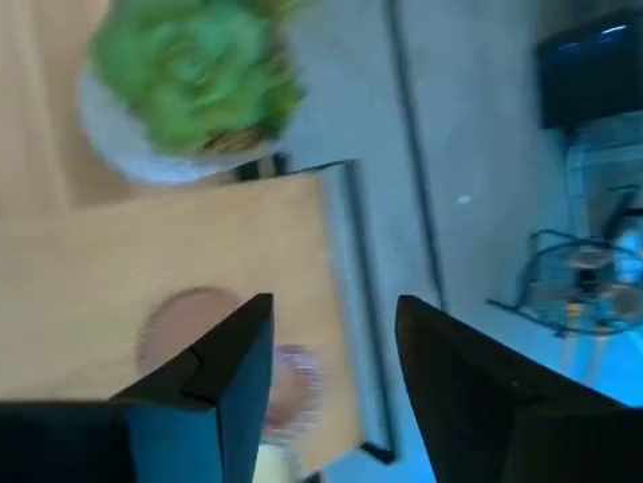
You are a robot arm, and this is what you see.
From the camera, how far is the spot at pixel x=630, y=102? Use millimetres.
2179 millimetres

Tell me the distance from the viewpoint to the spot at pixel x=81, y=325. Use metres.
0.208 metres

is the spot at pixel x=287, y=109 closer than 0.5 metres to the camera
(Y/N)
Y

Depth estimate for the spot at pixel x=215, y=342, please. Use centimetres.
7.7 centimetres

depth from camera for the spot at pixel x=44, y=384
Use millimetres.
198 millimetres

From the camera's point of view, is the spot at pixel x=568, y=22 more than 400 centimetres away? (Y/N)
N

